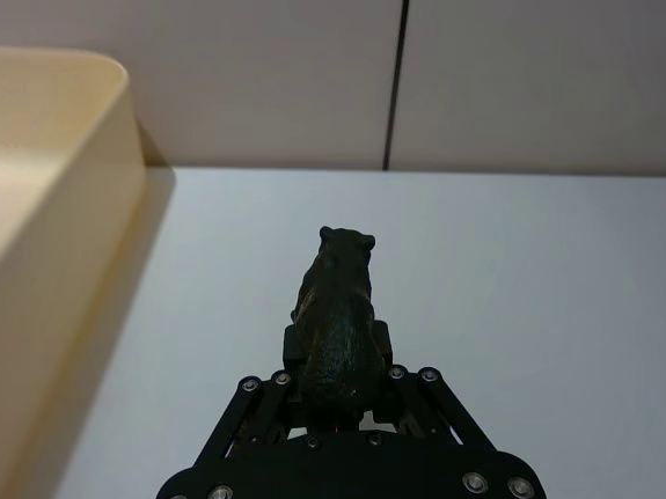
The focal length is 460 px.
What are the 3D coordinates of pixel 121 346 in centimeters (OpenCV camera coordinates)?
(-10.8, 4.9, 23.0)

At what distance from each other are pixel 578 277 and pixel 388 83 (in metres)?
0.173

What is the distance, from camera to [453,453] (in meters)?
0.114

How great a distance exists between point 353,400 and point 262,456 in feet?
0.120

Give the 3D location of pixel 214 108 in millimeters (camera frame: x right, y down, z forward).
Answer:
(-83, -99, 316)

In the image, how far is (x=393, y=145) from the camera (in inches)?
13.38

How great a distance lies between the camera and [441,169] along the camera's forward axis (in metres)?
0.355

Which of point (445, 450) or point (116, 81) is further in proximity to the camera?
point (116, 81)

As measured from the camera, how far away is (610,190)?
0.334m

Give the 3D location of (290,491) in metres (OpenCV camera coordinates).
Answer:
(-0.010, 0.055, 0.104)

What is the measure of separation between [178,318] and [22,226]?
96 millimetres

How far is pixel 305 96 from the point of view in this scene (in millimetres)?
311

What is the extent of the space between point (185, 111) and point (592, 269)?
0.948 ft

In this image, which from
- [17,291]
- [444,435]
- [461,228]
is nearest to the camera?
[444,435]

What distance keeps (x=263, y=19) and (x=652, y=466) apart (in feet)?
1.014

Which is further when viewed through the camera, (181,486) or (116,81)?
(116,81)

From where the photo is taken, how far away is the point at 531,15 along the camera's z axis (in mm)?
272

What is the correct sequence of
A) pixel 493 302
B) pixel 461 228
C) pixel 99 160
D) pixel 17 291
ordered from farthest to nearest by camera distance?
1. pixel 461 228
2. pixel 493 302
3. pixel 99 160
4. pixel 17 291

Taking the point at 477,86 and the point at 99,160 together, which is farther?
the point at 477,86

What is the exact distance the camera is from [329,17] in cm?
27.2

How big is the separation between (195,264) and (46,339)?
90 mm

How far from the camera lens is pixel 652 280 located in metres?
0.281

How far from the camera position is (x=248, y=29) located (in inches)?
10.91
